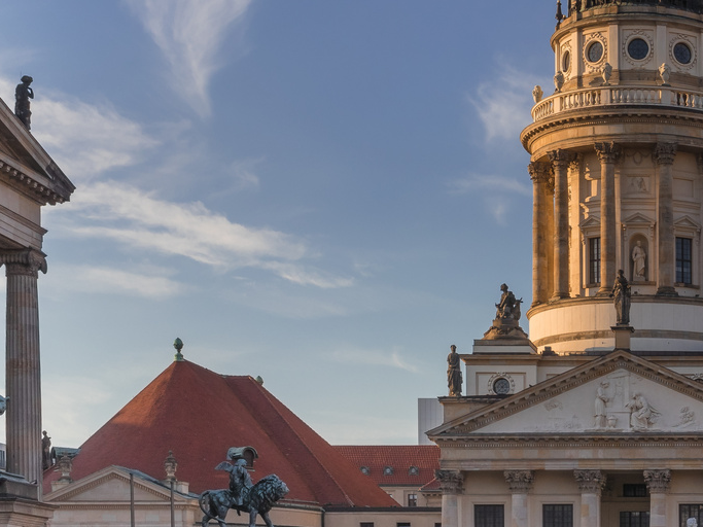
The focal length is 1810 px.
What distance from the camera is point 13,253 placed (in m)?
56.3

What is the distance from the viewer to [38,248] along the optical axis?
57.0 m

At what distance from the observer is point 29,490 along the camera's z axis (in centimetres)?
3732

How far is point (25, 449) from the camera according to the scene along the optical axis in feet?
177

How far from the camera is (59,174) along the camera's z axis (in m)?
57.9

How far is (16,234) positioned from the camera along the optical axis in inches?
2181

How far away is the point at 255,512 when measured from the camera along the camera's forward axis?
5022cm

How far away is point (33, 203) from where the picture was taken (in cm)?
5717

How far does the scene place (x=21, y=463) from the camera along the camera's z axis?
53.7 m
